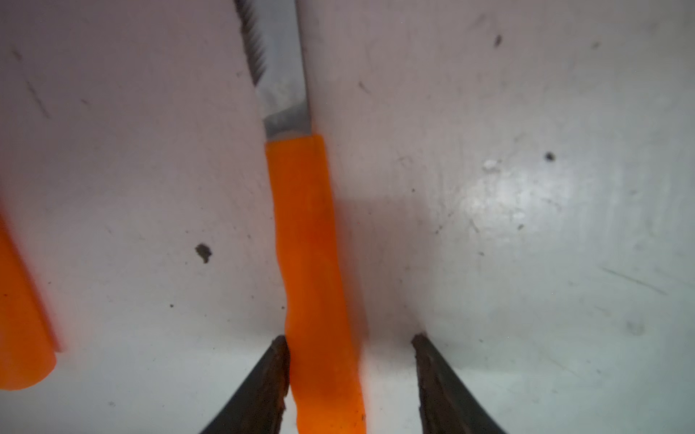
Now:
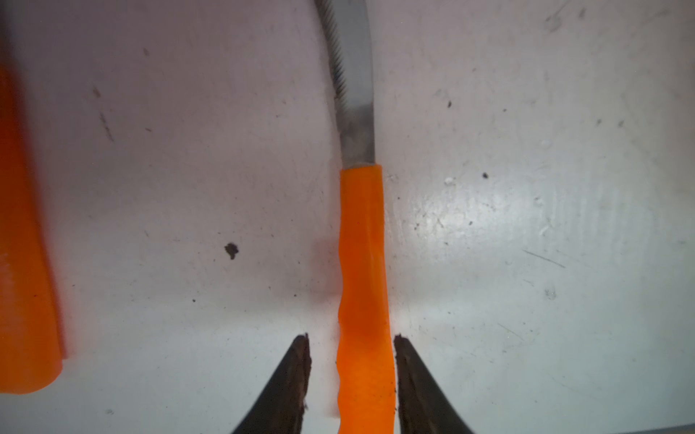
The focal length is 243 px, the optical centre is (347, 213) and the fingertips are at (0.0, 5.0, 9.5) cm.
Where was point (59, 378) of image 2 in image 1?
[55, 371]
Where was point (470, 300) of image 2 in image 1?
[512, 326]
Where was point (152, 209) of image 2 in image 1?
[109, 201]
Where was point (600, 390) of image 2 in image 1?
out of view
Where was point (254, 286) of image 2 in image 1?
[234, 294]
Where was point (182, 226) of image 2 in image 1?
[145, 222]
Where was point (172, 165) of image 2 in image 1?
[120, 147]
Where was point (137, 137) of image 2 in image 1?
[73, 111]
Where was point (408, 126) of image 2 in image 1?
[427, 80]
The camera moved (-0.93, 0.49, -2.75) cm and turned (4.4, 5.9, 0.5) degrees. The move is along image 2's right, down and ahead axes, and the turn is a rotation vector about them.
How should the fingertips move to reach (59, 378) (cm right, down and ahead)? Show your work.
Match in image 1: (55, 371)
Lens distortion: small
Corrected for the turn = (55, 371) rotated by (-4.4, -5.9, -0.5) degrees = (-36, 430)
Parallax in x = -36 - 59 = -95 px
Pixels from centre = -36 - 347 = -383 px
Depth = (focal length * move right - pixels from centre * move ahead) / parallax = (243 * (-0.93) - (-383) * (-2.75)) / (-95) = (-225.99 - 1053.25) / (-95) = -1279.24 / (-95) = 13.5 cm
Right of the camera ≈ -16.1 cm
Down from the camera ≈ 8.6 cm
From the fingertips = (right, down, depth) - fingertips = (-16.1, 8.6, 13.5) - (0.0, 5.0, 9.5) = (-16.1, 3.6, 4.0) cm
Between the fingers? no
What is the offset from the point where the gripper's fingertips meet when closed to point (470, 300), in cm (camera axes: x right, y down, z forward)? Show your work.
Match in image 1: (512, 326)
Lens distortion: small
Corrected for the turn = (512, 326) rotated by (-4.4, -5.9, -0.5) degrees = (484, 340)
Parallax in y = 340 - 300 = 40 px
Pixels from centre = 340 - 213 = 127 px
Depth = (focal length * move down - pixels from centre * move ahead) / parallax = (243 * 0.49 - 127 * (-2.75)) / 40 = (119.07 - (-349.25)) / 40 = 468.32 / 40 = 11.7 cm
Right of the camera ≈ 5.9 cm
Down from the camera ≈ 3.9 cm
From the fingertips = (right, down, depth) - fingertips = (5.9, 3.9, 11.7) - (0.0, 5.0, 9.5) = (5.9, -1.1, 2.2) cm
Between the fingers? no
